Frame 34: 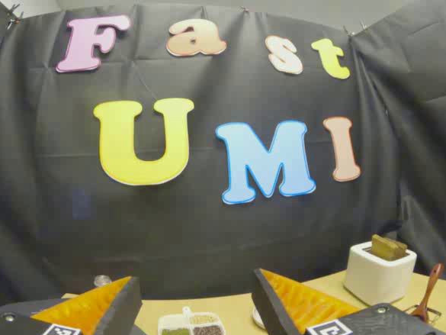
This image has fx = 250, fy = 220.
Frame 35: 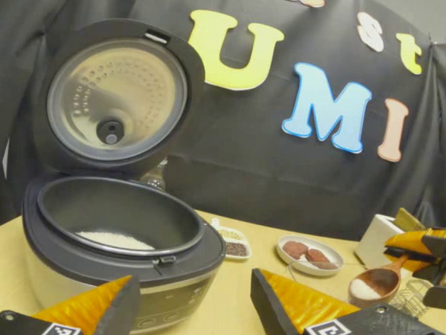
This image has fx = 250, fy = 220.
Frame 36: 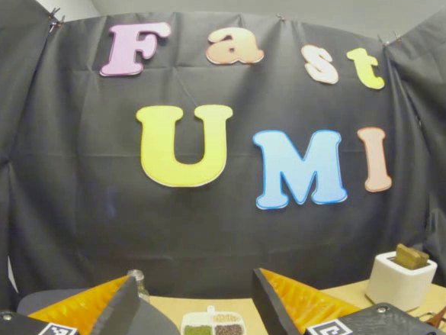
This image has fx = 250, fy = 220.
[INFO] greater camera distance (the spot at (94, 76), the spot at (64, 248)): The spot at (94, 76)
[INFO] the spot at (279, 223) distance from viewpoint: 0.847 m
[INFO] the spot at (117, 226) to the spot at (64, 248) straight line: 0.241 m
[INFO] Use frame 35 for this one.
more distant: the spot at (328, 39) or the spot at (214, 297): The spot at (328, 39)
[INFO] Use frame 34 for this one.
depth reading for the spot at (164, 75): 0.837 m
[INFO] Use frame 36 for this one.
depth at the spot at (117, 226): 0.765 m
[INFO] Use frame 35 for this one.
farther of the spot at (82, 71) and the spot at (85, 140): The spot at (85, 140)
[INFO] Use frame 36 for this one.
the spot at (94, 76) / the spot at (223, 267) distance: 0.992 m
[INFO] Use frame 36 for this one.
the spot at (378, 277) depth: 0.593 m
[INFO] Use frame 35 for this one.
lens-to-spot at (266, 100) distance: 0.825 m
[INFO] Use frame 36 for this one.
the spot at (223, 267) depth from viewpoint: 0.801 m
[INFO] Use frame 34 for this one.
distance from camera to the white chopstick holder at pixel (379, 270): 0.504 m
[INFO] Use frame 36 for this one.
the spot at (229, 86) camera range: 0.902 m
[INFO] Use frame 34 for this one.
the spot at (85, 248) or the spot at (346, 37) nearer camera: The spot at (85, 248)
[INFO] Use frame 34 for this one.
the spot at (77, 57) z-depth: 0.756 m
